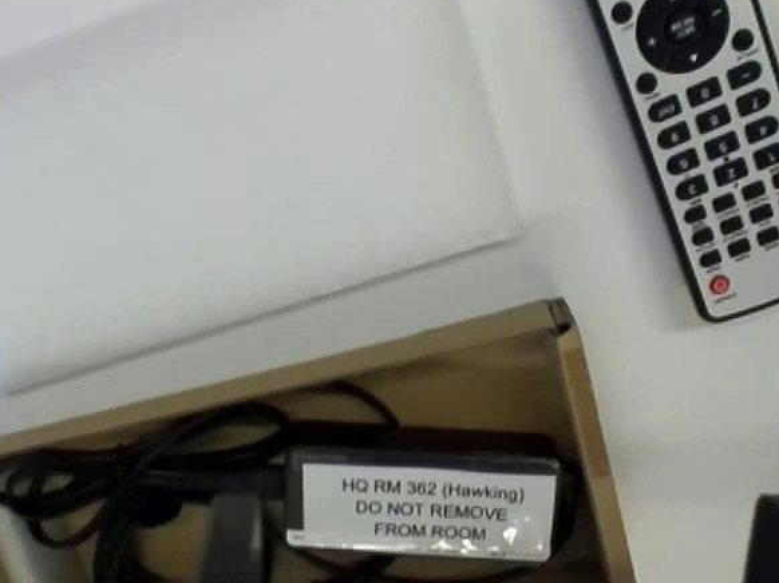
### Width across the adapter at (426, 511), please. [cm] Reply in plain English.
The real-world width of the adapter at (426, 511) is close to 5.0 cm.

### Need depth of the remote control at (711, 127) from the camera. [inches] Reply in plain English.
The depth of the remote control at (711, 127) is 13.4 in.

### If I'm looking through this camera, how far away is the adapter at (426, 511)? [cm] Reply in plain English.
Looking through the camera, the adapter at (426, 511) is about 38.4 cm away.

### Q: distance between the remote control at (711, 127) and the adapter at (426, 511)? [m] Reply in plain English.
Straight-line distance, the remote control at (711, 127) to the adapter at (426, 511): 0.172 m.

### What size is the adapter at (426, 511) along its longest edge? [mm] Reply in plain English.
Along its longest axis, the adapter at (426, 511) measures 108 mm.

